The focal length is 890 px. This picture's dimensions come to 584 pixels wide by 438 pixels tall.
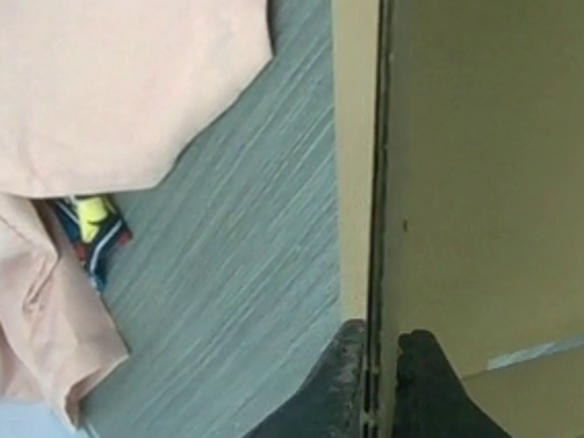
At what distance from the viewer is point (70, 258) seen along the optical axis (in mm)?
584

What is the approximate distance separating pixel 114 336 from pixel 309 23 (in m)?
0.266

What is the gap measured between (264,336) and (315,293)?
0.052 meters

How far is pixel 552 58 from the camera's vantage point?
268mm

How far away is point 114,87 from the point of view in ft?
1.565

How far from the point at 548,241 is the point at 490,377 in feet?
0.162

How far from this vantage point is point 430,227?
0.265 meters

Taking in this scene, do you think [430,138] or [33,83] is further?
[33,83]

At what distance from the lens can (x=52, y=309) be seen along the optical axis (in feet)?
1.916

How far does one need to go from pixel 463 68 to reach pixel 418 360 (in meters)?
0.154

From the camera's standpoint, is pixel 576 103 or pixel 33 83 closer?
pixel 576 103

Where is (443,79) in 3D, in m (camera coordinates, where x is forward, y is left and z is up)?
(0.252, -0.044, 0.040)

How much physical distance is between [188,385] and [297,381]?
9.8cm

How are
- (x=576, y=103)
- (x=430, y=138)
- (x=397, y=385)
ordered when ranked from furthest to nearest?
(x=576, y=103) > (x=430, y=138) > (x=397, y=385)

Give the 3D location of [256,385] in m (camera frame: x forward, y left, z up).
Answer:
(0.510, 0.019, -0.095)

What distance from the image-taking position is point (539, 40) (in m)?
0.264

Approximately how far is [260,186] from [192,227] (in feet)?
0.209

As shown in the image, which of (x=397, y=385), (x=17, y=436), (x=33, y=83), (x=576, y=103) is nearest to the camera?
(x=397, y=385)

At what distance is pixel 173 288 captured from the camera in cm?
53.8

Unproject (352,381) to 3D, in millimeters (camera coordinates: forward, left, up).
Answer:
(111, -8, -20)

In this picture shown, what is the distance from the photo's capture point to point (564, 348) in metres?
0.300

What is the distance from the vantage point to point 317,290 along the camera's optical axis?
1.495 feet

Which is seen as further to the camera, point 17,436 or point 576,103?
point 17,436
